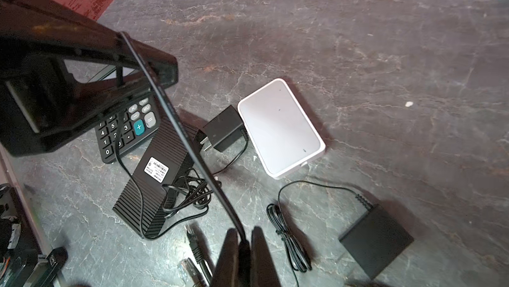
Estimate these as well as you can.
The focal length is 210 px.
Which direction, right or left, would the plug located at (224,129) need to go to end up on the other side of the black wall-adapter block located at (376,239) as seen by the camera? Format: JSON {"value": "right"}
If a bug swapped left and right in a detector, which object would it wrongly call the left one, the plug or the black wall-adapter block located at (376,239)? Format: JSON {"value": "the black wall-adapter block"}
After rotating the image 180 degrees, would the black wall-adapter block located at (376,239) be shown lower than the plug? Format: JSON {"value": "no"}
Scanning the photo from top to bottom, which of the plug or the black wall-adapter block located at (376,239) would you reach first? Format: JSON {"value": "the plug"}
